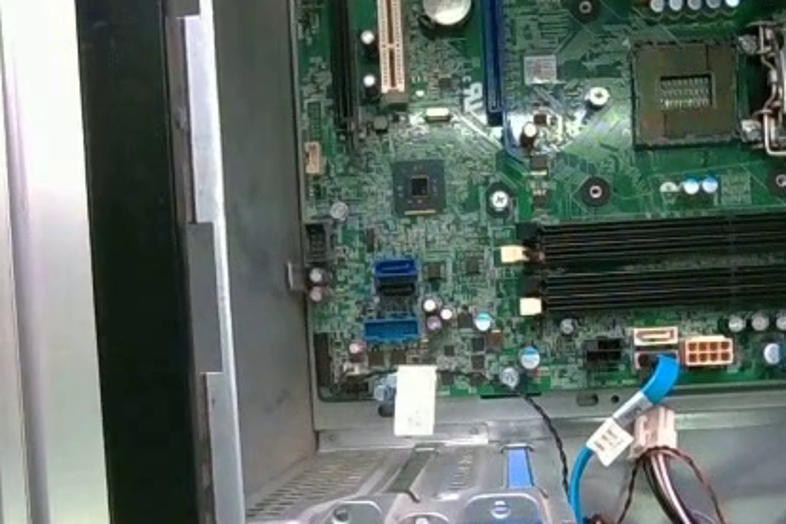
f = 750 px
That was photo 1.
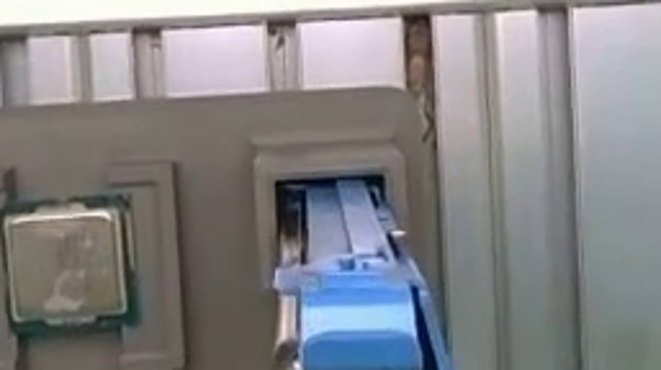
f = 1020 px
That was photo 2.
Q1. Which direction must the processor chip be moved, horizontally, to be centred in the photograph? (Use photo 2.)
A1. Right

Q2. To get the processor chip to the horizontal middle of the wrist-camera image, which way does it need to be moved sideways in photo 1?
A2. Left

